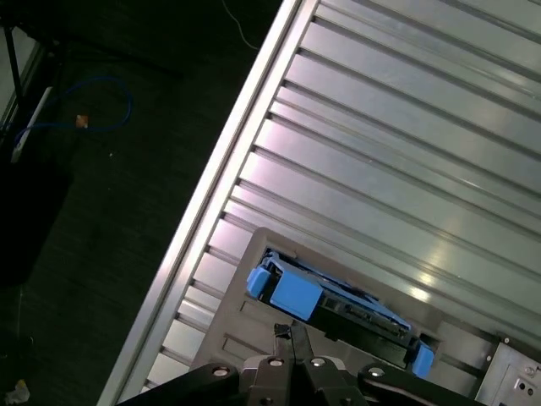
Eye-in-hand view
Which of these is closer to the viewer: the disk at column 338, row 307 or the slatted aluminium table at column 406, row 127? Pretty sure it's the disk.
